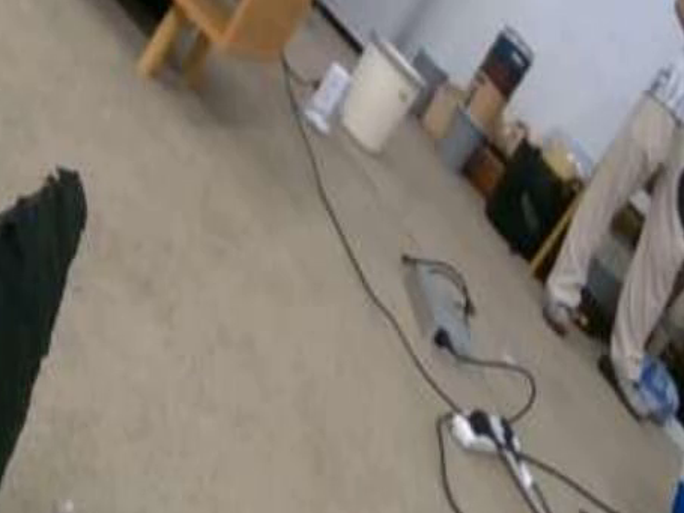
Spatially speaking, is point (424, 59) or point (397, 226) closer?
point (397, 226)

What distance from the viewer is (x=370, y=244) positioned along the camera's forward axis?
75.29 inches

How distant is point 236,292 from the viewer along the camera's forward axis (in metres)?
1.198

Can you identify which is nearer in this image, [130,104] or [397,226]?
[130,104]

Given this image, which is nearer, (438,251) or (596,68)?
(438,251)

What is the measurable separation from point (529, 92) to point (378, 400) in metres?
3.265

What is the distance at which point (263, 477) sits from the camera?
0.924 meters

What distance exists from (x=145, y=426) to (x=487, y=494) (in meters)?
0.763

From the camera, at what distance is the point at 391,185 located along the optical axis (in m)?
2.560

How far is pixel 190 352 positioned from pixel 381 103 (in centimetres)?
170.4

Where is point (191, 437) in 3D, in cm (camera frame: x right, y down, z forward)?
(-17.8, 15.9, 87.3)

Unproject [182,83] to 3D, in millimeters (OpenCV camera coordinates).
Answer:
(-368, -300, 1671)

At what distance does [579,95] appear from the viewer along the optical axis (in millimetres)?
4204

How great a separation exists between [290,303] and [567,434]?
3.529 feet

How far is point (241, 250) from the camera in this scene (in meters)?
1.318

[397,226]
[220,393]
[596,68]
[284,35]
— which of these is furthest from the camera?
[596,68]

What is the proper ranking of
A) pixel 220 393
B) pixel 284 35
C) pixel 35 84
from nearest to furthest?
pixel 220 393 → pixel 35 84 → pixel 284 35

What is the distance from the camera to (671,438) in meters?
3.232

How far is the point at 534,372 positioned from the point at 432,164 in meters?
1.462

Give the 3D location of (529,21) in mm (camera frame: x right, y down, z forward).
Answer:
(1090, -1025, 4229)

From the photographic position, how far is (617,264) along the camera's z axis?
11.251 feet

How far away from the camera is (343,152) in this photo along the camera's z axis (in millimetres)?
2347

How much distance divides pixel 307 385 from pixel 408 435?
0.234m
